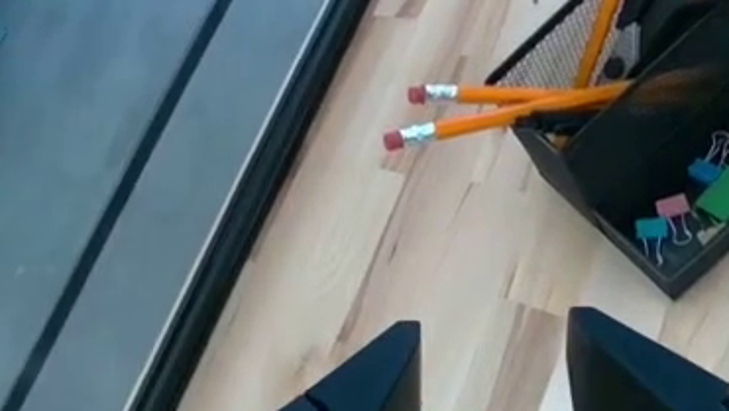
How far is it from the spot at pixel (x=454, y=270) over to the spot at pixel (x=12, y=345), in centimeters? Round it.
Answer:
Straight line: 192 cm.
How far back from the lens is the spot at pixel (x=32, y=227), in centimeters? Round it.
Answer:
About 212 cm from the camera.
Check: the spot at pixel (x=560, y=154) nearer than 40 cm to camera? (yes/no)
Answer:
Yes.
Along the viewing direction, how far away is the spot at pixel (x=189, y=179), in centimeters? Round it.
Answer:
Somewhere near 183 cm.
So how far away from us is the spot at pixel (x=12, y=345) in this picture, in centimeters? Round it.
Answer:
Roughly 193 cm from the viewpoint.
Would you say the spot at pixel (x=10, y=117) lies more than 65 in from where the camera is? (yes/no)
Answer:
Yes.
